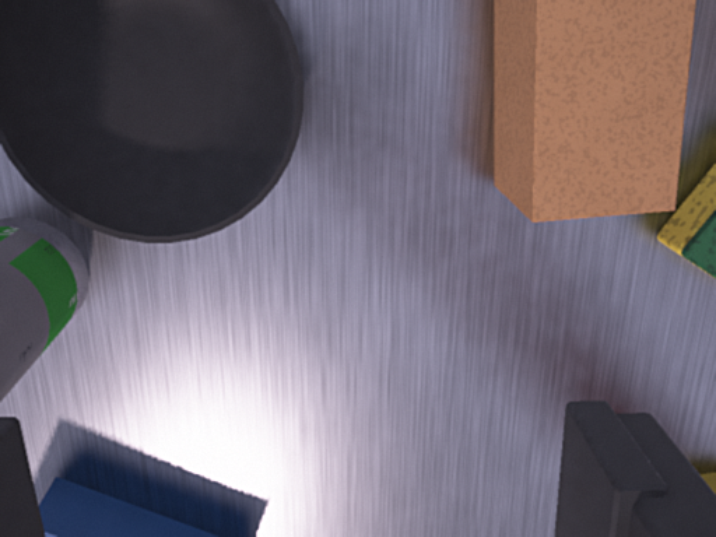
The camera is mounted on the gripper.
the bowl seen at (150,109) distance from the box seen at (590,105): 177 mm.
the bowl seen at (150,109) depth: 280 mm.
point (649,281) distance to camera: 323 mm.
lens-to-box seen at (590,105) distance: 231 mm.
